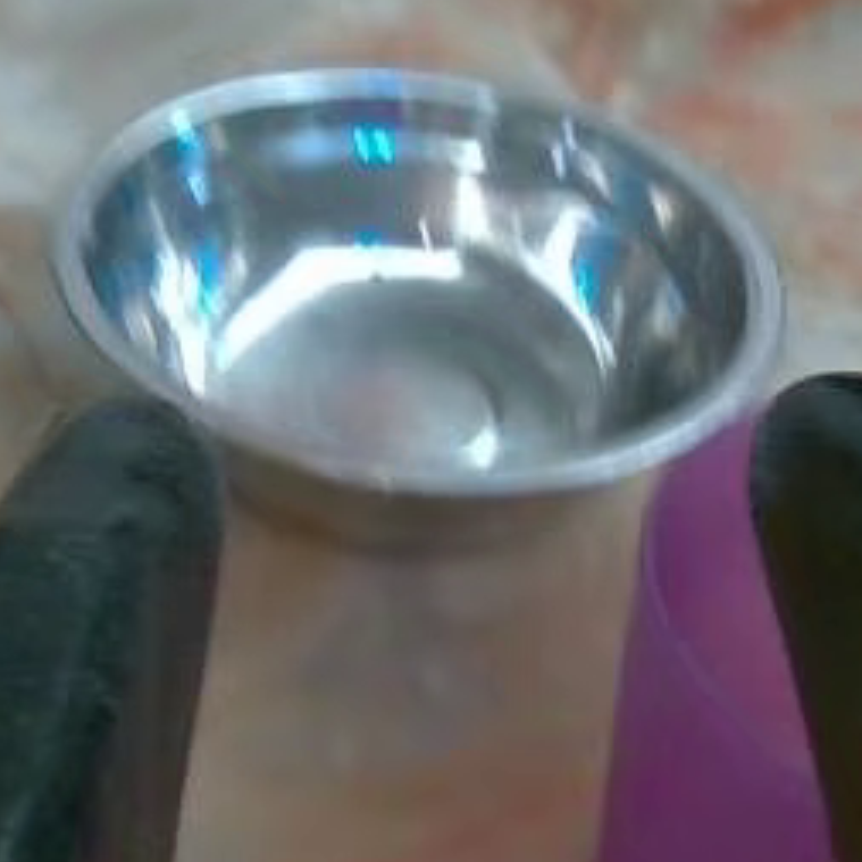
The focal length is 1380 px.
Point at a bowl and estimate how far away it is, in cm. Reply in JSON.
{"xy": [444, 301], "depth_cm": 32.1}
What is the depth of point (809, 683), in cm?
9.1
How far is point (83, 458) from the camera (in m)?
0.091
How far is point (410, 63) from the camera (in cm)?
45.4
